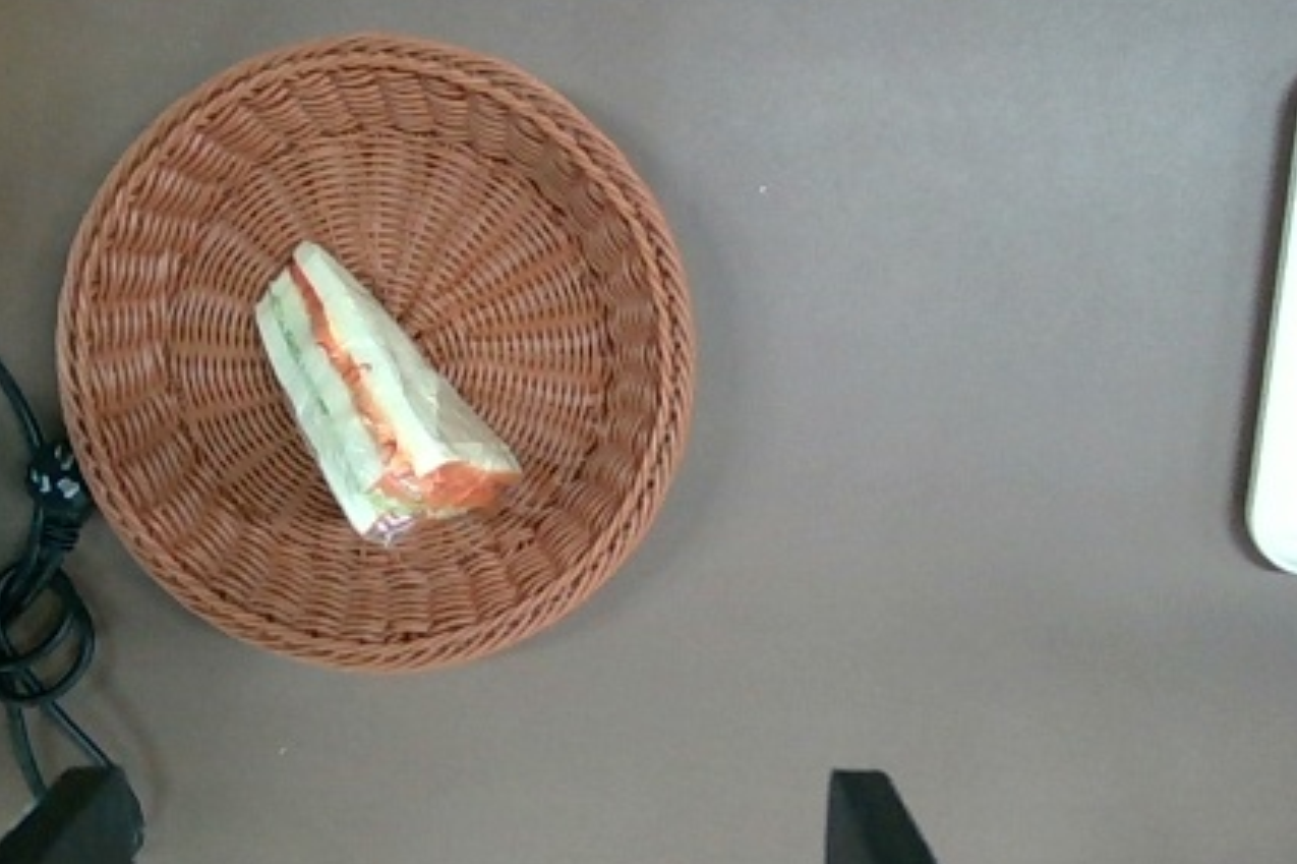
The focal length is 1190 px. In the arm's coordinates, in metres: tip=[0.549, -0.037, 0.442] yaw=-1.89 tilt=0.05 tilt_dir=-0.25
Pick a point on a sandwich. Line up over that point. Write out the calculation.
Sandwich: at (373, 395)
Going straight down, the gripper lands at: (549, 413)
Gap right in the picture ≈ -0.071 m
Gap up in the picture ≈ 0.019 m
Picture right, in the arm's axes = (cos(yaw), sin(yaw)) = (cos(-1.89), sin(-1.89)) = (-0.314, -0.949)
Picture up, in the arm's axes = (-sin(yaw), cos(yaw)) = (0.949, -0.314)
Move = gap right × picture right + gap up × picture up = -0.071 × (-0.314, -0.949) + 0.019 × (0.949, -0.314) = (0.040, 0.061) m
Goal = tip + move = (0.549, -0.037) + (0.040, 0.061) = (0.589, 0.024) m
Distance to move = √(0.040² + 0.061²) = 0.073 m
Already lined up (within 0.02 m)? 0.073 ≥ 0.02, so no
